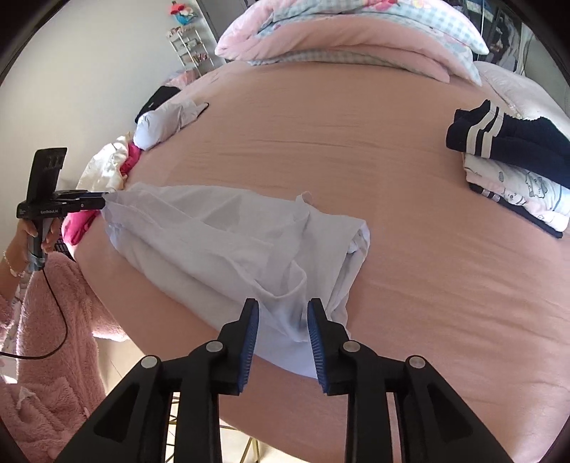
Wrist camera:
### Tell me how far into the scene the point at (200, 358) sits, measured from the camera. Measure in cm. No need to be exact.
7 centimetres

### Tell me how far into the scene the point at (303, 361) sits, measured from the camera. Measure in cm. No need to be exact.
15 centimetres

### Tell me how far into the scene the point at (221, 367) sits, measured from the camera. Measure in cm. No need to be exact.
7 centimetres

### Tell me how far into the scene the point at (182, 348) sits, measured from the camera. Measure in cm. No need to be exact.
19 centimetres

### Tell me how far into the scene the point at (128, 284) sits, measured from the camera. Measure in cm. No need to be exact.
26 centimetres

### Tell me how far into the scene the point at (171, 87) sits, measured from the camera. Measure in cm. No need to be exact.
156 centimetres

